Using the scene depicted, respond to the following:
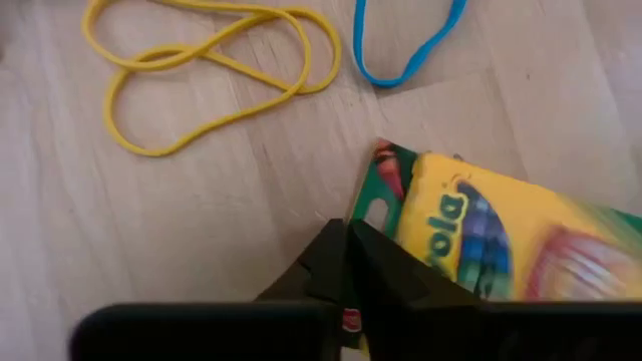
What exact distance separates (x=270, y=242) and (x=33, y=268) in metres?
0.070

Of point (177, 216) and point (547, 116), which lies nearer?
point (177, 216)

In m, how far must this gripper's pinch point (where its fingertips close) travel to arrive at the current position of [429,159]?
0.037

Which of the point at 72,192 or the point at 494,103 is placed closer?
the point at 72,192

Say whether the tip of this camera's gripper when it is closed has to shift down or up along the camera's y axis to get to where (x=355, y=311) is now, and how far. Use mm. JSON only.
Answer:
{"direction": "down", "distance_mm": 23}

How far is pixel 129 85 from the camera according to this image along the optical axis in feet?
0.335

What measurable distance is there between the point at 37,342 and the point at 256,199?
0.076m

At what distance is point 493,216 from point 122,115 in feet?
0.412

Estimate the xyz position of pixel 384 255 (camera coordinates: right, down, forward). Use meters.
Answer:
(0.016, 0.018, 0.078)

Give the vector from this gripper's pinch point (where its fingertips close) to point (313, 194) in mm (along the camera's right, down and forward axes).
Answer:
(-13, -13, 0)

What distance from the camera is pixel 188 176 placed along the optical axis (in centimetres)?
10.4

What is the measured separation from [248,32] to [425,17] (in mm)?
64

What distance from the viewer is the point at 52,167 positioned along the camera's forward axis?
0.322 ft

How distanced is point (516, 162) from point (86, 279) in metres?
0.151

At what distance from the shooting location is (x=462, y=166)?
11.1cm

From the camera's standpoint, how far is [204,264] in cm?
10.4

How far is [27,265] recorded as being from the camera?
96 mm

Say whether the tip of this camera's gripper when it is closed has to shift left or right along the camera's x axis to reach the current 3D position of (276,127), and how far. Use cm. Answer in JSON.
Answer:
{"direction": "left", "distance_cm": 2.5}

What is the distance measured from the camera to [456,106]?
0.387 feet

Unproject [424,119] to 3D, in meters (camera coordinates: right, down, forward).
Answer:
(0.038, -0.021, 0.116)

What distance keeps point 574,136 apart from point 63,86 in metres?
0.179

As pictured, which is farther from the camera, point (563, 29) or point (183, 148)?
point (563, 29)

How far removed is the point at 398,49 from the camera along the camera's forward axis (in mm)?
115

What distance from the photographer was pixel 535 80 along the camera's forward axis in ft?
0.404

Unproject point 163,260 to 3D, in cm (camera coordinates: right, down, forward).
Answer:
(-4.9, 2.6, 10.2)
